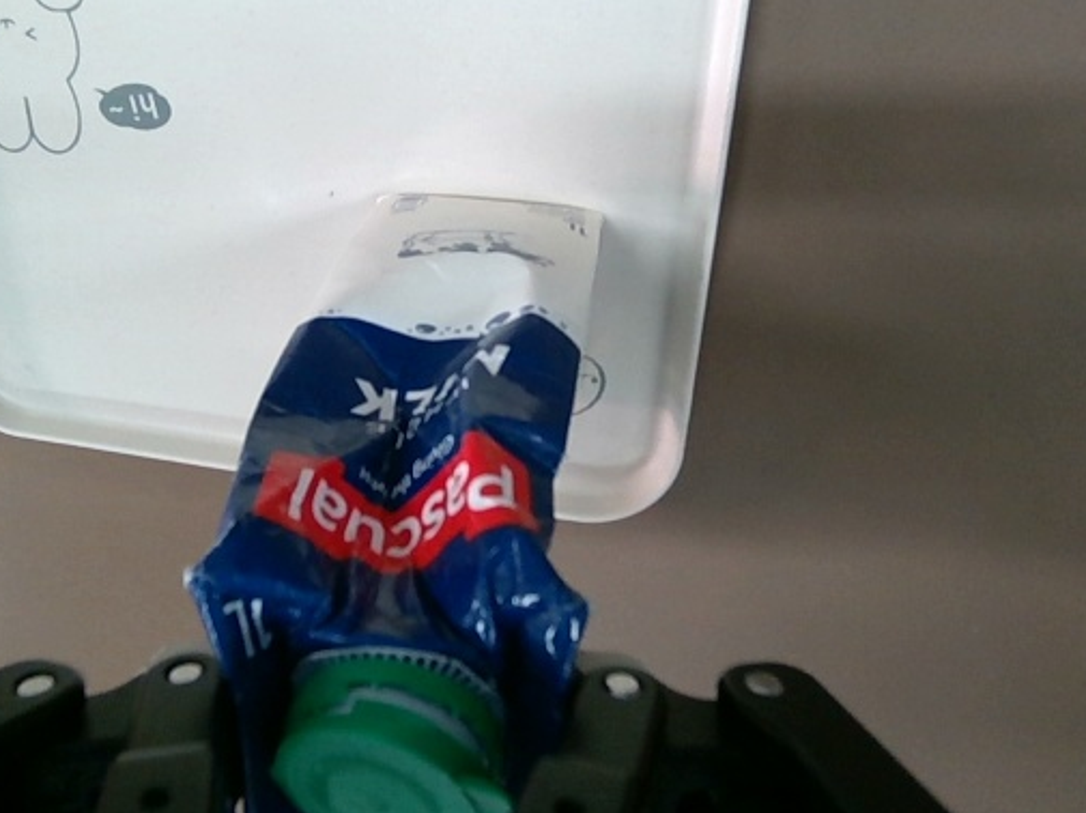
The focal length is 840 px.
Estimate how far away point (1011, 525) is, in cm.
28.3
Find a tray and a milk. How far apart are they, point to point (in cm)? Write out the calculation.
Tray: pixel (302, 46), depth ≈ 27.4 cm
Milk: pixel (409, 437), depth ≈ 14.0 cm
Gap across the image ≈ 11.7 cm
Depth gap = 27.4 − 14.0 = 13.4 cm
Straight-line distance = √(gap across the image² + depth gap²) = √(11.7² + 13.4²) = 17.8 cm
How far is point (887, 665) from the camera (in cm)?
31.6
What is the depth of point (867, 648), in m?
0.315
